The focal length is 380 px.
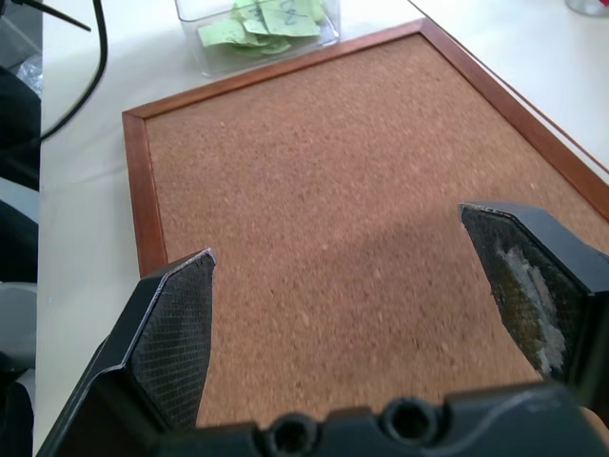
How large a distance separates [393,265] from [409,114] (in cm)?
13.4

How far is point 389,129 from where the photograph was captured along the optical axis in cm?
28.4

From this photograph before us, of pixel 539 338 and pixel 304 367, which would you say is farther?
pixel 304 367

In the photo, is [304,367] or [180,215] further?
[180,215]

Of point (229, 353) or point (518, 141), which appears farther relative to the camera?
point (518, 141)

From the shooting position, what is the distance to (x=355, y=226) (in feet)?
0.788

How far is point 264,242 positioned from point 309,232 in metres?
0.030

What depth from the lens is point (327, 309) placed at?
8.34 inches

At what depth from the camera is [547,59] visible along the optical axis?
1.056 ft

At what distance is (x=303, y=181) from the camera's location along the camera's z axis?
0.265 meters

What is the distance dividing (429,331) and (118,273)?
19.7cm

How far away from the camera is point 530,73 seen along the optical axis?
31.4cm

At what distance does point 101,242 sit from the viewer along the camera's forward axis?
0.262m

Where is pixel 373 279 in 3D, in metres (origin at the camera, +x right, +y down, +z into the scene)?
(0.042, 0.030, 0.219)

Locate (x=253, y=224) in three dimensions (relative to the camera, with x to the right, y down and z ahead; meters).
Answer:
(-0.032, -0.003, 0.249)

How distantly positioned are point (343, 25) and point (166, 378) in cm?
39.2

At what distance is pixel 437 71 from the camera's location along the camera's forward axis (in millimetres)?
317

